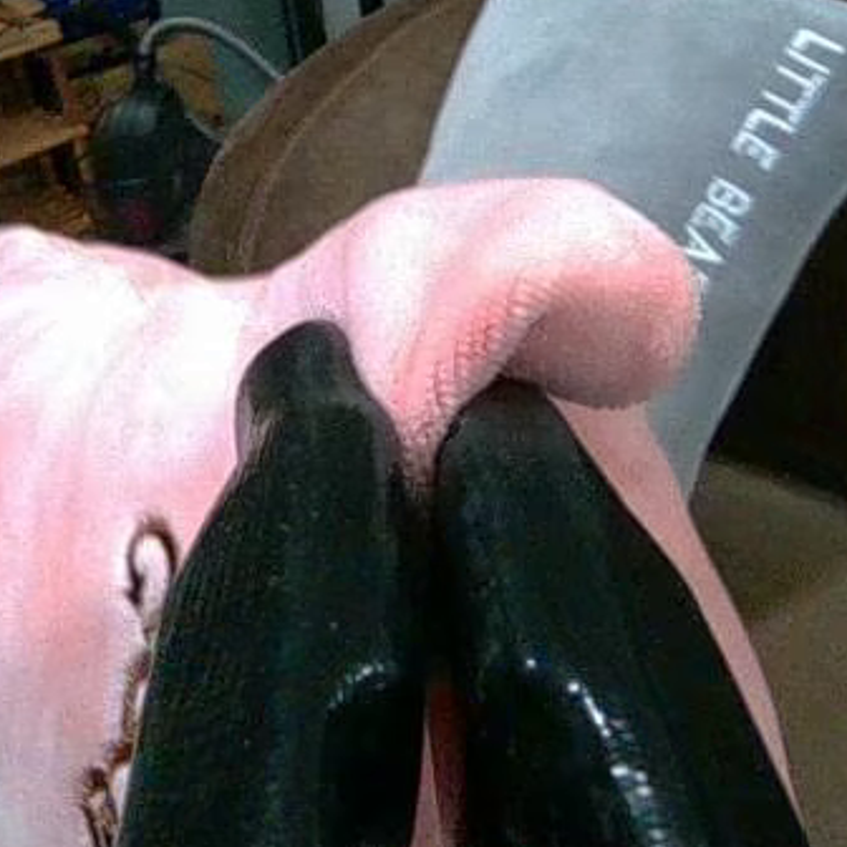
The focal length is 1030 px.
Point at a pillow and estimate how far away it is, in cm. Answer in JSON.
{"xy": [722, 97], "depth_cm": 51.6}
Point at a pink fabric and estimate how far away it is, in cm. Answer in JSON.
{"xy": [84, 381], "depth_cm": 17.5}
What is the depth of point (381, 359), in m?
0.081
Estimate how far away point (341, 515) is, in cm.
6.6
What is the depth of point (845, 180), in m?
0.519
